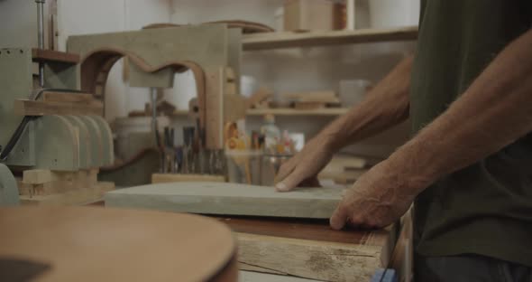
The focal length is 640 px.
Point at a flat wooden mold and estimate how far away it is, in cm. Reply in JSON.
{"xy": [228, 199], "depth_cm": 132.4}
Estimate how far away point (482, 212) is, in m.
1.240
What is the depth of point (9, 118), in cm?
138.3
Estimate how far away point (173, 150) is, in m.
1.854
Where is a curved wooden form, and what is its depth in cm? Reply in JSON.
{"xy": [112, 55], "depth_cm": 193.5}
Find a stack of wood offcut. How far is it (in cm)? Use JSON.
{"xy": [61, 187], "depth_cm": 146.0}
